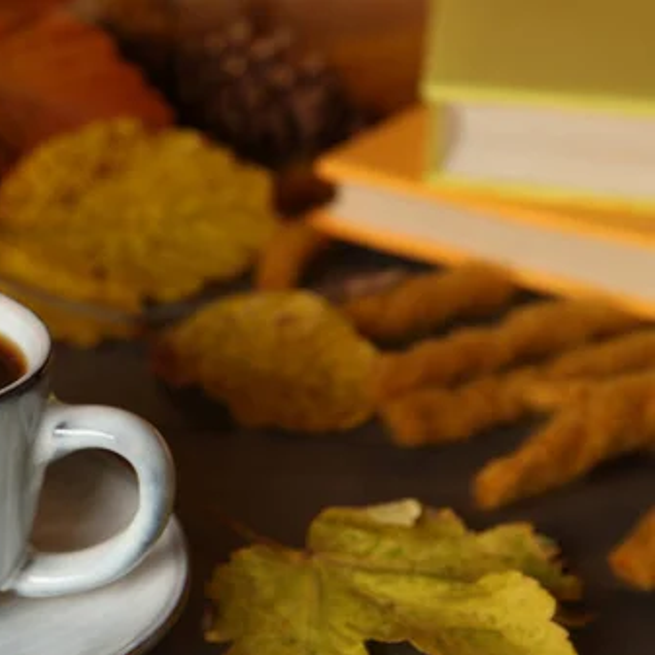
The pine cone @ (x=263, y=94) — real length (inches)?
Roughly 2.8 in.
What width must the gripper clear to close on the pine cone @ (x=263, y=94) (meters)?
Roughly 0.050 m.
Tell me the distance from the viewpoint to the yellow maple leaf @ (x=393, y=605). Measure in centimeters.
Roughly 53.1 cm.
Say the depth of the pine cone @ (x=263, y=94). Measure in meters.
Roughly 0.815 m.
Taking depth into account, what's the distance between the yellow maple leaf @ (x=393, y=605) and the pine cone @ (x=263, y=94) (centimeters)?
Roughly 32.9 cm.
